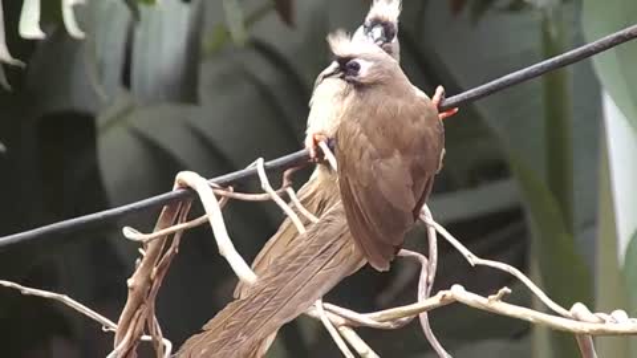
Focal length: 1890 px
The thin branch at <216, 224> measures seven millimetres across.
Relative to the camera, the bare stick at <496, 265> sits at a depth of one thousand thirteen millimetres.
Along the camera's viewing axis, the thin branch at <216, 224> is one thousand eleven millimetres out.
